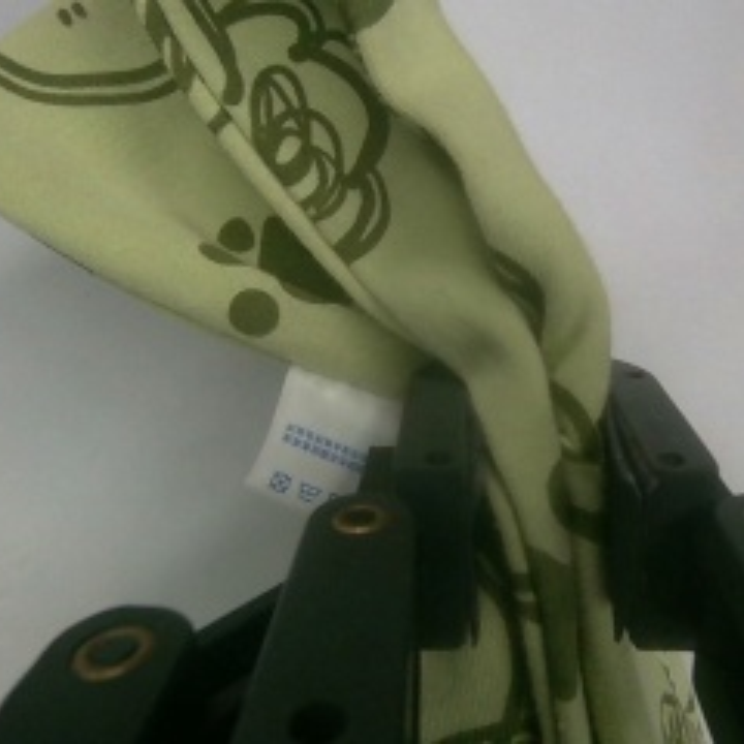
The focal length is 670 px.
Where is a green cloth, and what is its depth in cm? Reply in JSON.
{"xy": [258, 153], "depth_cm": 8.4}
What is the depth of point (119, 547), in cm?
15.9
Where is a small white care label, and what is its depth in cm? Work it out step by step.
Pixel: (333, 423)
Endpoints: (302, 505), (350, 384)
Size in the image = √((350 - 302)² + (505 - 384)²) = 130 px
True size ≈ 2.3 cm
Depth = focal length × true size / size in the image = 670 × 2.3 / 130 = 11.9 cm
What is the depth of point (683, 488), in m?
0.077
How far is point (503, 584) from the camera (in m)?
0.090
